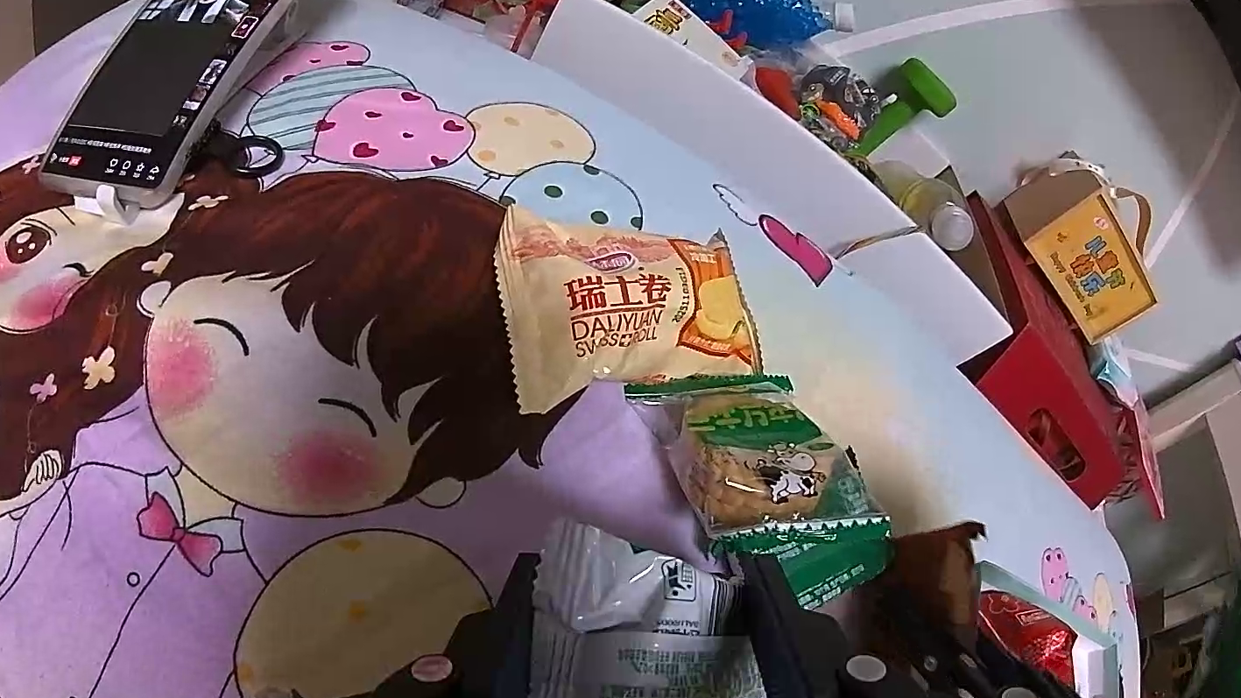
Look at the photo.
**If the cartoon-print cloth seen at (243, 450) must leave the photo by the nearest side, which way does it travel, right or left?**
Left

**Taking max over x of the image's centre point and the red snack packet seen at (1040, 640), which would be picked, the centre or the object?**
The object

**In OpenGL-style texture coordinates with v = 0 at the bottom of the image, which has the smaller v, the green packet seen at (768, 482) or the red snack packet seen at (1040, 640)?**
The red snack packet

